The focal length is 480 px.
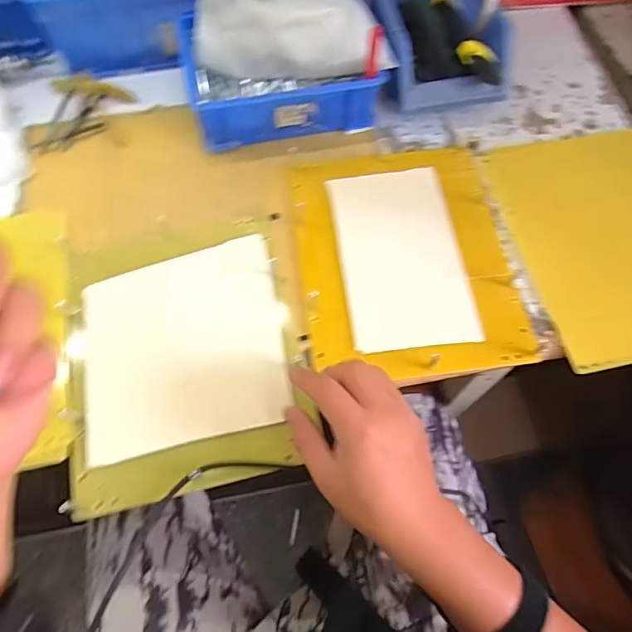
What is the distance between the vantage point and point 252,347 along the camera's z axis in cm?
43.1

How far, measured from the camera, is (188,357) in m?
0.427

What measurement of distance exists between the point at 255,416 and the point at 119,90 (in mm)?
410

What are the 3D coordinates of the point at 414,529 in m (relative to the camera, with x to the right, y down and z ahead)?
(0.063, 0.137, 0.311)

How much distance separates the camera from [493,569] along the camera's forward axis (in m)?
0.319

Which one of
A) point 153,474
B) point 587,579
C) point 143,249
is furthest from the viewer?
point 587,579

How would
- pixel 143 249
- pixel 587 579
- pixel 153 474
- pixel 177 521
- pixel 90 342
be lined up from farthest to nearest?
pixel 587 579 > pixel 177 521 > pixel 143 249 > pixel 90 342 > pixel 153 474

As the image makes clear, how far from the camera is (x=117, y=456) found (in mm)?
388

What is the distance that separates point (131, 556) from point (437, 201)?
468 millimetres

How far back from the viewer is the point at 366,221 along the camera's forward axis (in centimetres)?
47.6

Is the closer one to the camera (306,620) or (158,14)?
(306,620)

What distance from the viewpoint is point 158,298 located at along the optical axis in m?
0.445

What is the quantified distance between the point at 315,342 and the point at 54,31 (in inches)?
16.92

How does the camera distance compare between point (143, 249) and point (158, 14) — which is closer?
point (143, 249)

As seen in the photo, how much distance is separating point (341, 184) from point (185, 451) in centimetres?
29.5

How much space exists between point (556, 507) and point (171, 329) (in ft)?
2.766

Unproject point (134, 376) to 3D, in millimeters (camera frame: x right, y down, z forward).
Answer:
(-154, 51, 412)

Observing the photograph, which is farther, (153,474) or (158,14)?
(158,14)

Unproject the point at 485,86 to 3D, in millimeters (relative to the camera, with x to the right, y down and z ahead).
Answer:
(178, -240, 507)

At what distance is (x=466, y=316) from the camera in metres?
0.431

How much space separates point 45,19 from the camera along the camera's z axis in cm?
49.3

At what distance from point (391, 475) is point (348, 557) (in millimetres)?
259

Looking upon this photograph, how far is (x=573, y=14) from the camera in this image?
609 millimetres
